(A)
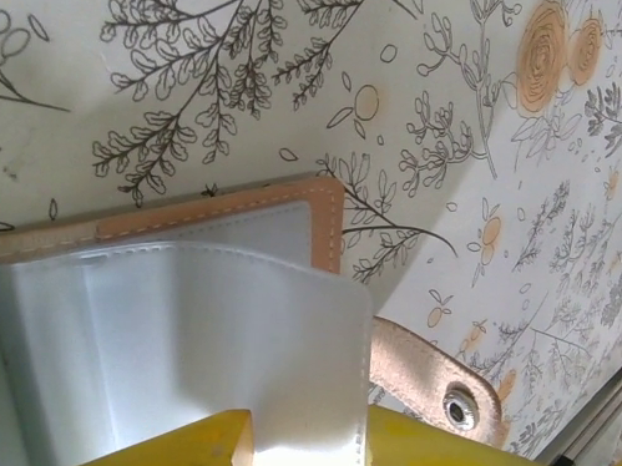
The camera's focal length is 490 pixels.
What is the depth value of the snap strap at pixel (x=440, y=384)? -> Looks like 4.7 inches.
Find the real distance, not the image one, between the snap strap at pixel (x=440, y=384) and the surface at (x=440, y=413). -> Close to 0.3 inches.
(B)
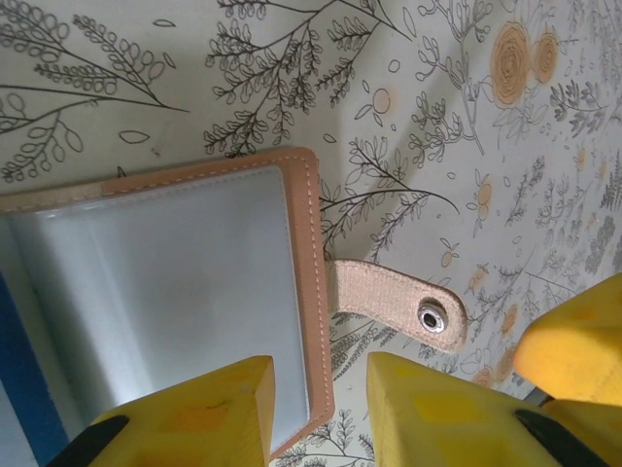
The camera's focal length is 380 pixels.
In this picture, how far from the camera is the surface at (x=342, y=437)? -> Looks like 6.6 inches.
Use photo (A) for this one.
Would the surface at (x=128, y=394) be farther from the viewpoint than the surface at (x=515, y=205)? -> no
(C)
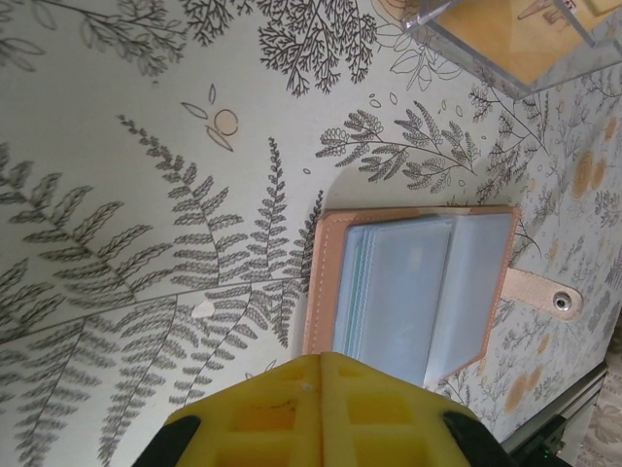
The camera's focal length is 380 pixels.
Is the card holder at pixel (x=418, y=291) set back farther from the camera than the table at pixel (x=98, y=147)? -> yes
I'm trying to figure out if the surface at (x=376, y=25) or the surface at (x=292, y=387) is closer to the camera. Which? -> That would be the surface at (x=292, y=387).
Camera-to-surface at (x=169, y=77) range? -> I'd estimate 3.8 inches.
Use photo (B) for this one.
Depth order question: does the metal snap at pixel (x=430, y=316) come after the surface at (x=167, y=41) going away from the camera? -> yes
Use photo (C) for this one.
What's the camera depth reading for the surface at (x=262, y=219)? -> It's roughly 4.9 inches from the lens.
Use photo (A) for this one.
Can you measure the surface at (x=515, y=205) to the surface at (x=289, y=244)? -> About 5.1 inches, straight-line.
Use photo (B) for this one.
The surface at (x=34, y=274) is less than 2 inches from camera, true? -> no
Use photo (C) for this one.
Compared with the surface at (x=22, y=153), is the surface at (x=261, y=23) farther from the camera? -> yes
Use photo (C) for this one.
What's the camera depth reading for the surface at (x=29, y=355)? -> Estimated at 3.7 inches.
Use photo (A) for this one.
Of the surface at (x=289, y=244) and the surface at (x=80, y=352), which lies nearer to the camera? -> The surface at (x=80, y=352), by the look of it.
